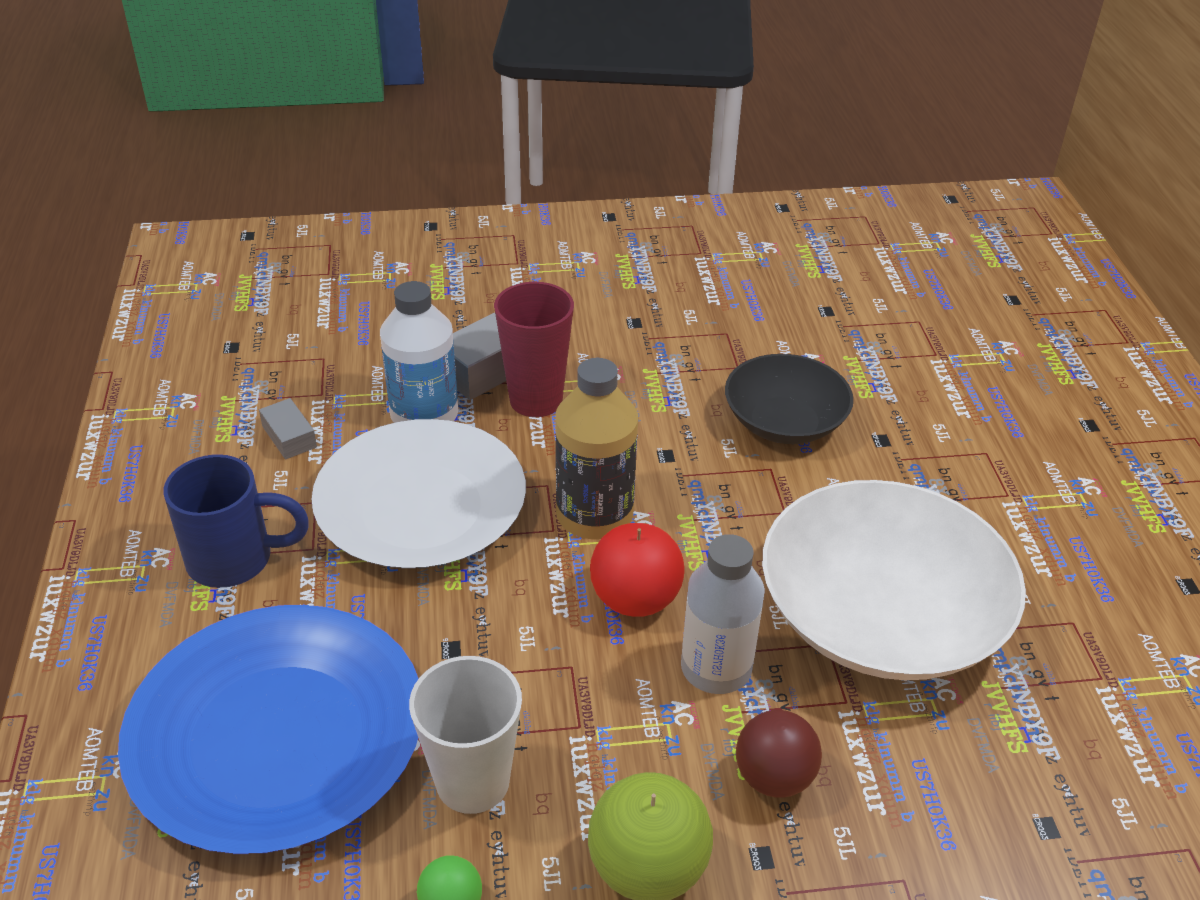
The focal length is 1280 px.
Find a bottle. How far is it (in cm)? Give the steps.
Pixel: (722, 617)
Endpoints: (686, 610), (760, 618)
Apparent size = sqrt((760 - 686)**2 + (618 - 610)**2) = 74 px
True size ~ 5.0 cm
Depth = focal length * true size / apparent size = 1280 * 5.0 / 74 = 86.5 cm
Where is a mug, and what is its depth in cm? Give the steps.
Pixel: (229, 531)
Endpoints: (184, 463), (264, 565)
Apparent size = sqrt((264 - 184)**2 + (565 - 463)**2) = 130 px
True size ~ 9.9 cm
Depth = focal length * true size / apparent size = 1280 * 9.9 / 130 = 97.5 cm
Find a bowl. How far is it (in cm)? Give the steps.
Pixel: (893, 579)
Endpoints: (766, 538), (1019, 622)
Apparent size = sqrt((1019 - 766)**2 + (622 - 538)**2) = 267 px
True size ~ 19.1 cm
Depth = focal length * true size / apparent size = 1280 * 19.1 / 267 = 91.6 cm
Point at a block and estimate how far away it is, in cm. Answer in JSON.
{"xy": [288, 428], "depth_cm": 109.2}
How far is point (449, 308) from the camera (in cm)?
125.8
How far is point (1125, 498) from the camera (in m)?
1.076
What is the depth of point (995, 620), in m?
0.937
